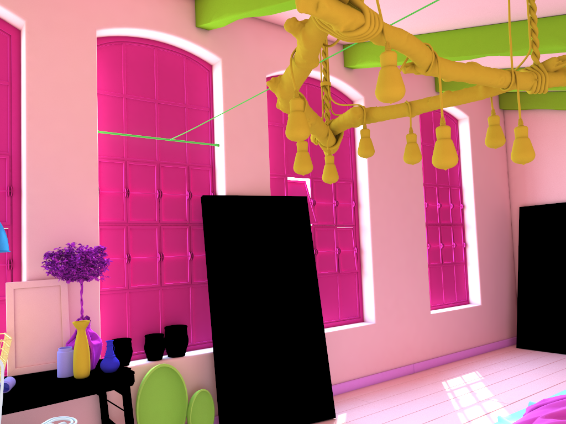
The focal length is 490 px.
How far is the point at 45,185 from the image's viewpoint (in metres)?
3.86

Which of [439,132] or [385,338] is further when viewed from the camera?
[385,338]

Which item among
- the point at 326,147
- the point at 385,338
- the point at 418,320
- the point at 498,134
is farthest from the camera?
the point at 418,320

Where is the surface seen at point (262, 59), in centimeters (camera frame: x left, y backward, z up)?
(22, -525, 170)

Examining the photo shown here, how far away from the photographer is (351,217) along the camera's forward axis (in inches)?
243

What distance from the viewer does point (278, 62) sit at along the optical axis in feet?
17.7

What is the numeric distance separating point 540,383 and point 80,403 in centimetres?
488

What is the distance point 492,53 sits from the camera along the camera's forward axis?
14.6ft

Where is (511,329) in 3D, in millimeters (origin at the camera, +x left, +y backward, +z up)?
(-3639, -7823, -1793)

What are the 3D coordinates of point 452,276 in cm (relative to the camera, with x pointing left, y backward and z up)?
(-255, -737, -88)

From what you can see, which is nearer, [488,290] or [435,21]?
[435,21]

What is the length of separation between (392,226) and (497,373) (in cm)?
224

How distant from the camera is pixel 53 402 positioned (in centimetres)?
316

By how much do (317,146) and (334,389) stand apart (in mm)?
2821

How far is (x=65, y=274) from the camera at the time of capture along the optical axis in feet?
12.0

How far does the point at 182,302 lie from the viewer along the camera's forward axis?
472cm

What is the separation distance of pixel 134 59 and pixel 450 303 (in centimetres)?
544

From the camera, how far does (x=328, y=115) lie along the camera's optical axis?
10.5ft

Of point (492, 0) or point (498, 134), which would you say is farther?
point (492, 0)

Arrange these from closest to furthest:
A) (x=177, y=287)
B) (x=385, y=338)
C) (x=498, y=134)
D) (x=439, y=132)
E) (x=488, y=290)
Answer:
(x=439, y=132)
(x=498, y=134)
(x=177, y=287)
(x=385, y=338)
(x=488, y=290)

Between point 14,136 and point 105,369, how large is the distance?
79.0 inches

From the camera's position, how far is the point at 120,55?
454 centimetres

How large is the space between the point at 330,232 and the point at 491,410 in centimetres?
252
